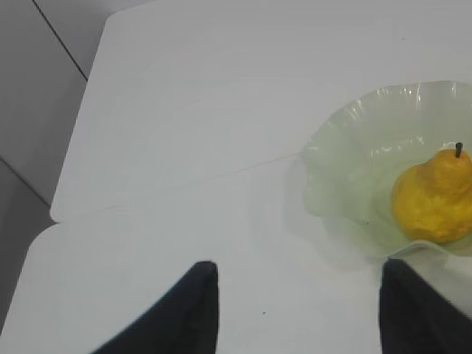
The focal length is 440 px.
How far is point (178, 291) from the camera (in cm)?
9.8
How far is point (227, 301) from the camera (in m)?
0.403
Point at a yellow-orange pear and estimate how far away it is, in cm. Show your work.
Position in the image: (440, 201)
Edges: (418, 164), (461, 238)
Apparent size = sqrt((461 - 418)^2 + (238 - 164)^2) = 86 px
Physical size ≈ 6.8 cm
Distance = focal length * physical size / apparent size = 440 * 6.8 / 86 = 34.8 cm
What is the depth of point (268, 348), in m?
0.363
